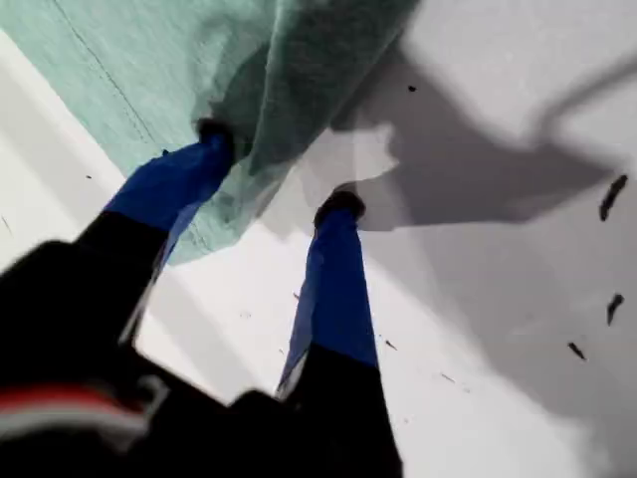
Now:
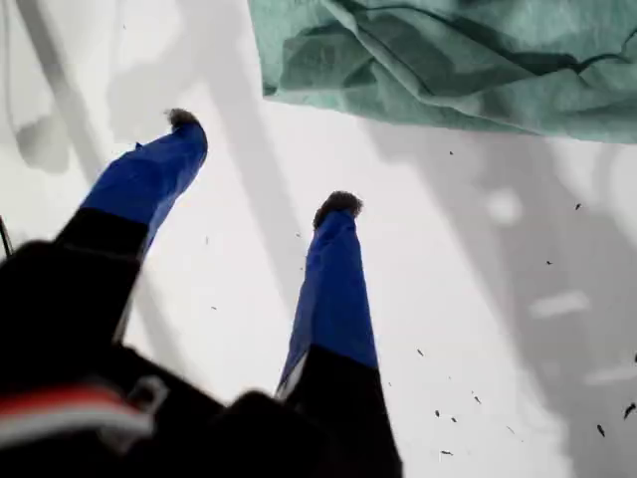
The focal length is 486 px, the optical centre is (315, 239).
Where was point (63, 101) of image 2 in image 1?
out of view
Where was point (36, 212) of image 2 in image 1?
out of view
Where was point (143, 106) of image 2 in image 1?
out of view
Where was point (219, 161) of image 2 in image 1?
out of view
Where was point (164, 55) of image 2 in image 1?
out of view
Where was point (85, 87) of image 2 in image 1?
out of view
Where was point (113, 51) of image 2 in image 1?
out of view
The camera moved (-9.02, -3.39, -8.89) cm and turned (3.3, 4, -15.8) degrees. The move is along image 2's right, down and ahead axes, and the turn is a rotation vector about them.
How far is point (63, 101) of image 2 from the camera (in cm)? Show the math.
Same point in image 1: out of view, so can't triangulate
Depth ≈ 35.1 cm
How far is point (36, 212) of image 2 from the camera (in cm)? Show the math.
Same point in image 1: out of view, so can't triangulate
Depth ≈ 43.5 cm
